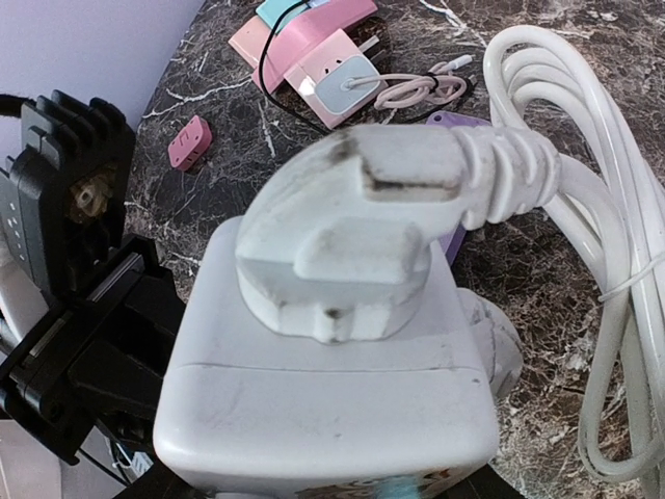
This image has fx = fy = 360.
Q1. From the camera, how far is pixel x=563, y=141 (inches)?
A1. Its depth is about 8.2 inches.

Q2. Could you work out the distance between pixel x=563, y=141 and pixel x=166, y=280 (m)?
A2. My estimate is 0.268 metres.

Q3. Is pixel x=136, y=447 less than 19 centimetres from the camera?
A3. Yes.

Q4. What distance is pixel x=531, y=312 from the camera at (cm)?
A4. That's 20.4 centimetres.

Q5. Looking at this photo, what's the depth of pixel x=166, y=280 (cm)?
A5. Looks like 15.3 centimetres.

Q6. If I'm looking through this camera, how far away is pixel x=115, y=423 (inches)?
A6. Around 4.6 inches.

